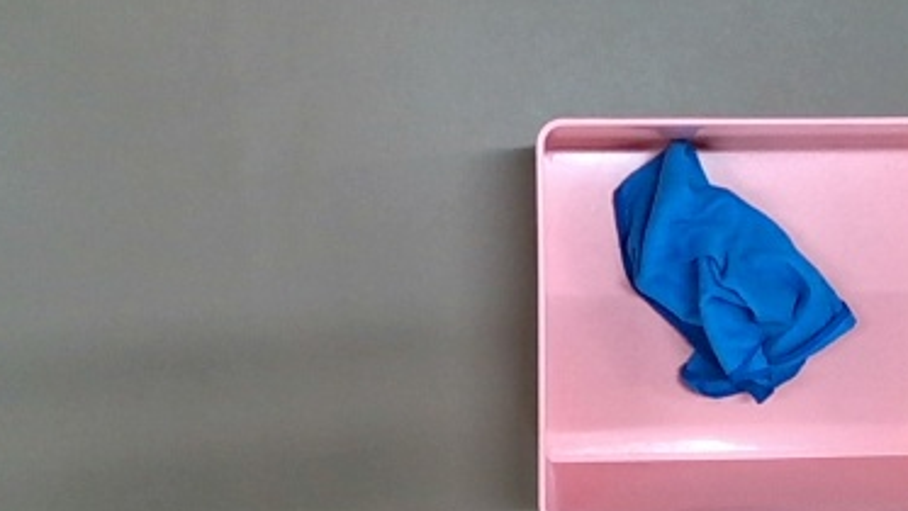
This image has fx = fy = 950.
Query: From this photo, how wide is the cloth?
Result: ~3.7 inches
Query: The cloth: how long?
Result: ~6.7 inches
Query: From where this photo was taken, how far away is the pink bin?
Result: ~23.9 inches
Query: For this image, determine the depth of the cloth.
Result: ~23.5 inches
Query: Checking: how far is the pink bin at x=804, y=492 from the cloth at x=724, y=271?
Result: ~6.1 inches
